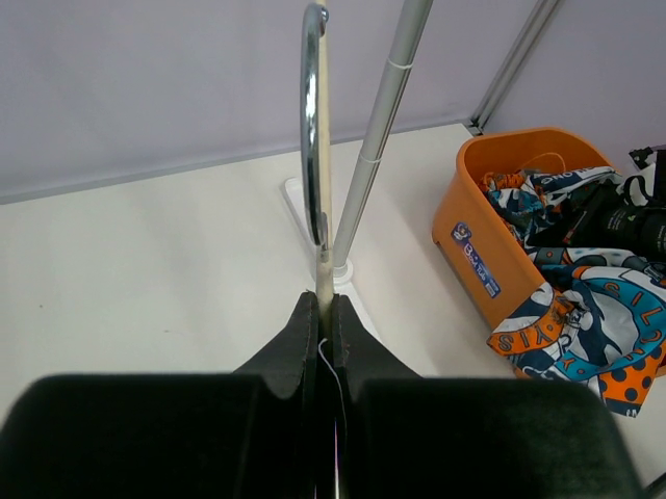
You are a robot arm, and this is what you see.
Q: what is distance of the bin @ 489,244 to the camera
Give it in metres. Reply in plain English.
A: It's 0.552 m away.
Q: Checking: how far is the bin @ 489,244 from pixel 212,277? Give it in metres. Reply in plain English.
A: About 0.391 m.
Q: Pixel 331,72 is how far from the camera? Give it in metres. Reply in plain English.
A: The camera is 0.681 m from pixel 331,72.
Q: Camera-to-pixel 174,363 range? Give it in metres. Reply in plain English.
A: About 0.507 m from the camera.
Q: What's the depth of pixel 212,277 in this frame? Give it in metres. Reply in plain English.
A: It's roughly 0.584 m from the lens.
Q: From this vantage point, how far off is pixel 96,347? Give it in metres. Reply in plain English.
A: That's 0.500 m.
